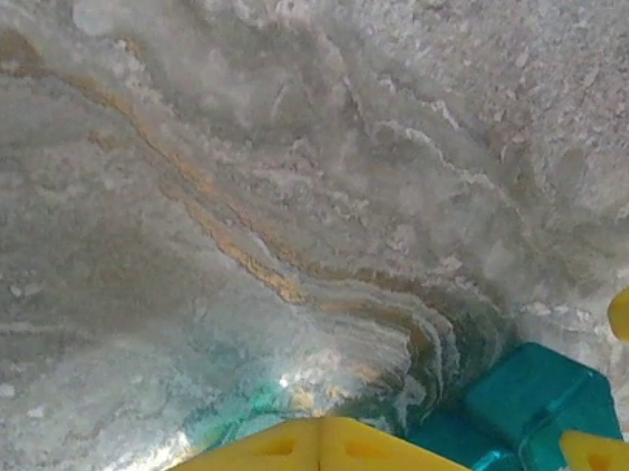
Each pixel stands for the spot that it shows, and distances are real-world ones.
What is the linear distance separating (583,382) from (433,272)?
0.041 meters

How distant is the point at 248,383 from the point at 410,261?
44 mm

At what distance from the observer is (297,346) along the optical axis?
0.126 meters

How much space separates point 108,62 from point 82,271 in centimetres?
3.5

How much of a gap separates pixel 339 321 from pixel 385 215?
2.5 centimetres

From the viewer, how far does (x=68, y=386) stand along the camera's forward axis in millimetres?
107

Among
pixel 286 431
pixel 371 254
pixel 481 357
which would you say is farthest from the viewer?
pixel 481 357

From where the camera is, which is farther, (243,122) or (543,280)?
(543,280)

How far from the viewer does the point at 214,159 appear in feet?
0.358

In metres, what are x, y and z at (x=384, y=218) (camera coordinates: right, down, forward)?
(0.015, -0.004, 0.128)

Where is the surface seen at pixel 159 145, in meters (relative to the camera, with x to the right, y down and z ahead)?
(-0.027, -0.015, 0.104)

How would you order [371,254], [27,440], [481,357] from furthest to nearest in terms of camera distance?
[481,357] → [371,254] → [27,440]

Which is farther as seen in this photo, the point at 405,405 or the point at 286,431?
the point at 405,405

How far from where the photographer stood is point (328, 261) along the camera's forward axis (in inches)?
4.91

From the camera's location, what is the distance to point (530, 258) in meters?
0.150

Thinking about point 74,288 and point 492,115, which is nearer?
point 74,288

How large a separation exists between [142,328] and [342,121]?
54 millimetres

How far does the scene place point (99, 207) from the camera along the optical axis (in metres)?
0.102

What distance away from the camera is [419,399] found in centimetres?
14.5

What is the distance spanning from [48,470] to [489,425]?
0.091m

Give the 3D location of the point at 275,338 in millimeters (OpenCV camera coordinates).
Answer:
(-8, 21, 123)

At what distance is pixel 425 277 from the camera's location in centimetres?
13.7

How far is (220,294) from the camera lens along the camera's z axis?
0.116 metres
